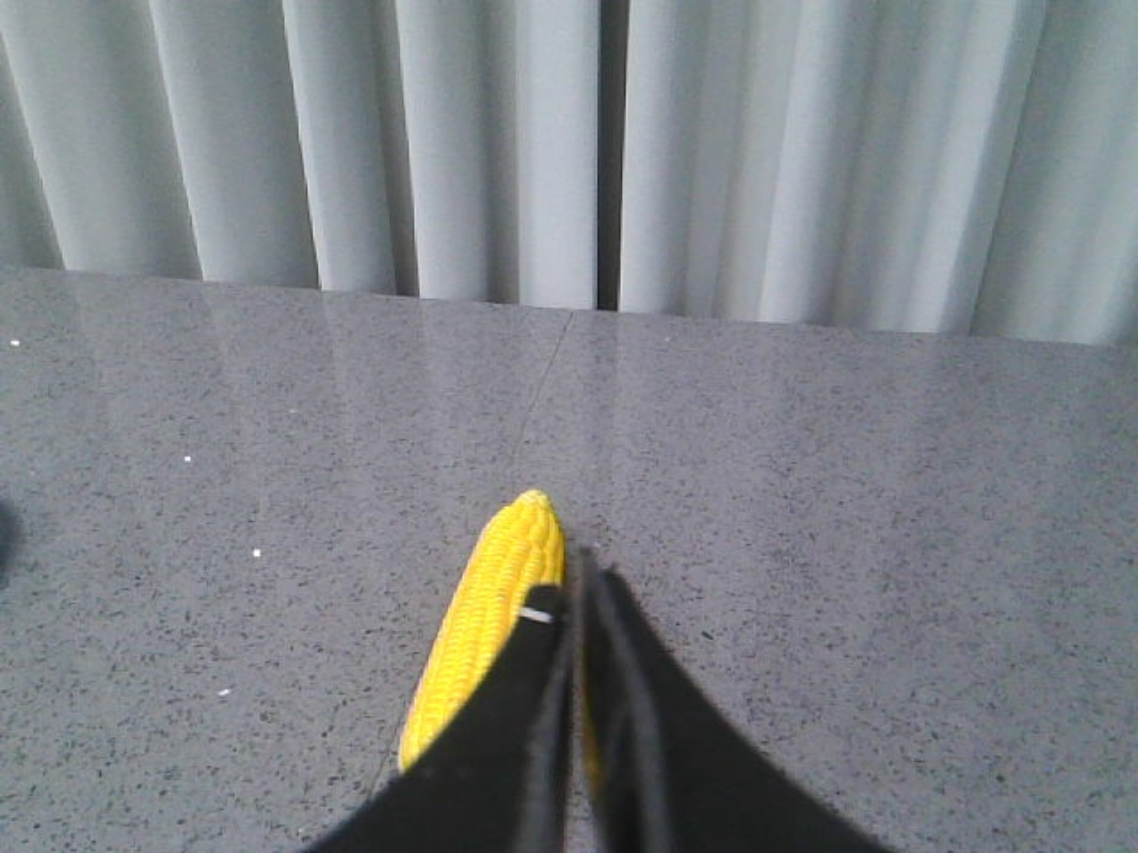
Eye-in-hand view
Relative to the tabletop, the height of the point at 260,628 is 0.0 cm.
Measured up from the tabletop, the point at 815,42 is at 20.7 cm.
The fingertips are 20.7 cm off the tabletop.
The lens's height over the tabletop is 29.3 cm.
